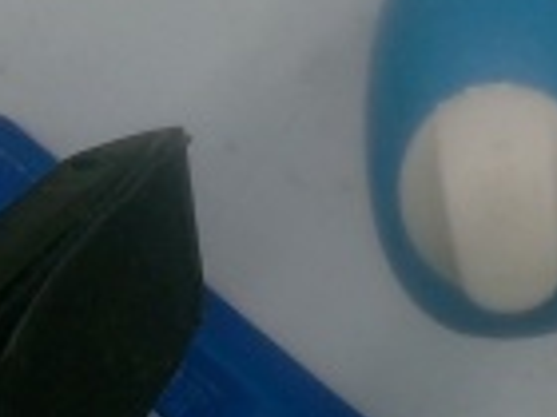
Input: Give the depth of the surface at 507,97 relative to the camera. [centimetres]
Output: 13.0 centimetres.
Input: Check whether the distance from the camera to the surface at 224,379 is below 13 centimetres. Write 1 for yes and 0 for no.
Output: 0
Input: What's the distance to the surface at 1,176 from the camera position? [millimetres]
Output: 320 millimetres.
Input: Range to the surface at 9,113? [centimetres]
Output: 35.9 centimetres.
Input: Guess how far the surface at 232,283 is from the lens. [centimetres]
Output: 34.9 centimetres.
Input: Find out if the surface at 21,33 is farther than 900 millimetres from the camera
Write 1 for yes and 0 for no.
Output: 0
